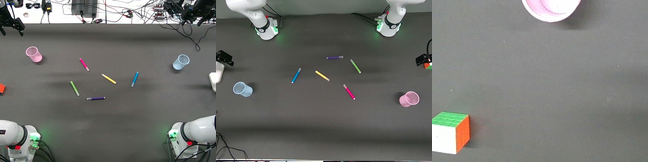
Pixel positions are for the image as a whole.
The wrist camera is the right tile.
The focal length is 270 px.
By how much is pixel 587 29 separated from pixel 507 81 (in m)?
0.193

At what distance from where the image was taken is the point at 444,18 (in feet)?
1.824

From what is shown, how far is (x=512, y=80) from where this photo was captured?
56.2cm

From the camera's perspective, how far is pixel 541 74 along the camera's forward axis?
0.545 m

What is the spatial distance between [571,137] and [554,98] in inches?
3.57

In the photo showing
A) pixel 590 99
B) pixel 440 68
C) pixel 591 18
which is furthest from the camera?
pixel 440 68

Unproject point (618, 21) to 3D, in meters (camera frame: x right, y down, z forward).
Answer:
(0.143, -0.109, 0.483)

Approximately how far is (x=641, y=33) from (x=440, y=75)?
1.350 ft

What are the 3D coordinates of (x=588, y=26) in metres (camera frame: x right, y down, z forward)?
(0.090, -0.101, 0.498)

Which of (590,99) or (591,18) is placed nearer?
(591,18)

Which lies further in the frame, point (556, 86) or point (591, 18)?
point (556, 86)

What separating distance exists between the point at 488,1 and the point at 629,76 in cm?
30.1

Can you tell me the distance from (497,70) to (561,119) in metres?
0.162

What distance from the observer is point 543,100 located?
561mm

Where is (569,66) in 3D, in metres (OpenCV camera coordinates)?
(0.058, -0.028, 0.528)

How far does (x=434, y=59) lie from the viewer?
58.6cm

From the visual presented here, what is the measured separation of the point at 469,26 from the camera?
549 mm

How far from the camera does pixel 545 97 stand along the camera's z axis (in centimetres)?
55.8

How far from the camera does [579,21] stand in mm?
499

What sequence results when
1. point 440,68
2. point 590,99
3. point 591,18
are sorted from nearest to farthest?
point 591,18 < point 590,99 < point 440,68

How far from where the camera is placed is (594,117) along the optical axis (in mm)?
548

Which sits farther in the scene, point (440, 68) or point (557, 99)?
point (440, 68)

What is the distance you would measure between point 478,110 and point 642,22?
0.374 m
